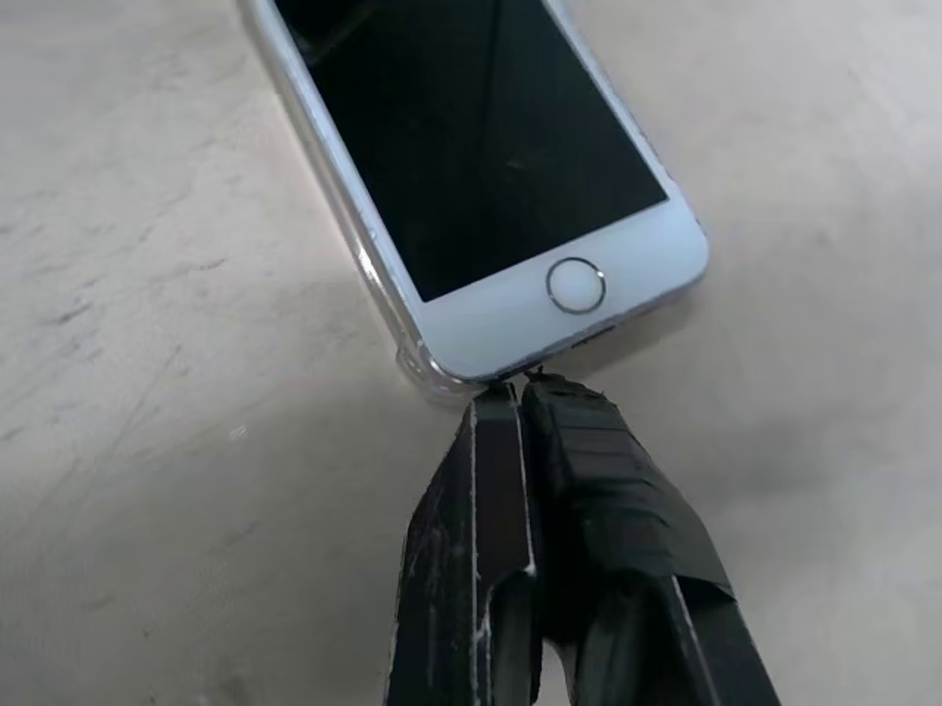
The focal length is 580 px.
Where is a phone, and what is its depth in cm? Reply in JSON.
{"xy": [417, 128], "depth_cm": 10.5}
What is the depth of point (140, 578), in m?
0.092
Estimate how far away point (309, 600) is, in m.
0.095
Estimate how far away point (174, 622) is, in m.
0.091
